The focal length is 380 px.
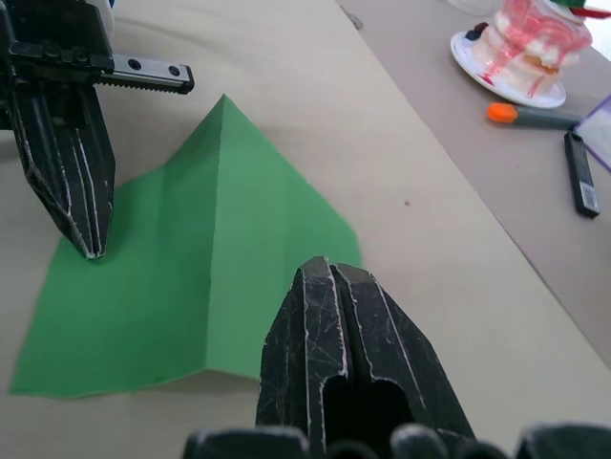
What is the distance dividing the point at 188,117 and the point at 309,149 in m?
0.072

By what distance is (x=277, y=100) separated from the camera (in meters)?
0.250

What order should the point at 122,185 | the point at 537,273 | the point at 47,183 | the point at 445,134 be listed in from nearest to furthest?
the point at 47,183
the point at 122,185
the point at 537,273
the point at 445,134

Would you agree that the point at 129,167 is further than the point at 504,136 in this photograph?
No

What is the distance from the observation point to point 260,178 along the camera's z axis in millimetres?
179

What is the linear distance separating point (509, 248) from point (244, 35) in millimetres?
242

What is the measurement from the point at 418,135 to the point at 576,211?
0.437ft

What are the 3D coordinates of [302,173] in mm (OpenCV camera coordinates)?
(-2, -30, 212)

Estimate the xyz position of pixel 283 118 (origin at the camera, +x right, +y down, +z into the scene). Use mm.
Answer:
(-15, -69, 239)

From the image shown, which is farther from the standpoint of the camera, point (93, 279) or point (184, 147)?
point (184, 147)

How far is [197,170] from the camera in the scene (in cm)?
17.5

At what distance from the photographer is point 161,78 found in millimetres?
171

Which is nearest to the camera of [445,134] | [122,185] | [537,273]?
[122,185]

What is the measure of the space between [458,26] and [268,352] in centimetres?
49.2

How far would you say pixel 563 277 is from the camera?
0.231m

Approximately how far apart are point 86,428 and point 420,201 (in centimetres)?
19.7

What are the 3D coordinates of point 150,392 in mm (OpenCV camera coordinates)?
(-53, 57, 128)

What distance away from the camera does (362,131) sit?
0.845 feet

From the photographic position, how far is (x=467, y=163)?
0.274 meters

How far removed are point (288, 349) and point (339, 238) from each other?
5.05 inches

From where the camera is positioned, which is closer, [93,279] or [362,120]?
[93,279]

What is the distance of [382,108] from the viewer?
0.284 m

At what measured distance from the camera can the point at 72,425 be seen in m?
0.117
